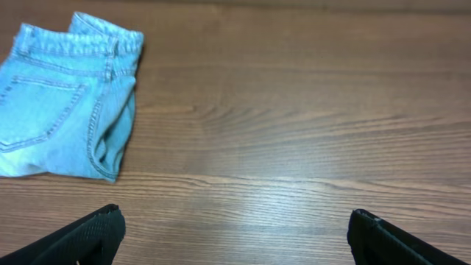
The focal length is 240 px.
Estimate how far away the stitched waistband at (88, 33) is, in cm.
39.6
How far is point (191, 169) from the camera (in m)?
0.38
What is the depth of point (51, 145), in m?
0.33
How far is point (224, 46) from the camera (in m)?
0.48
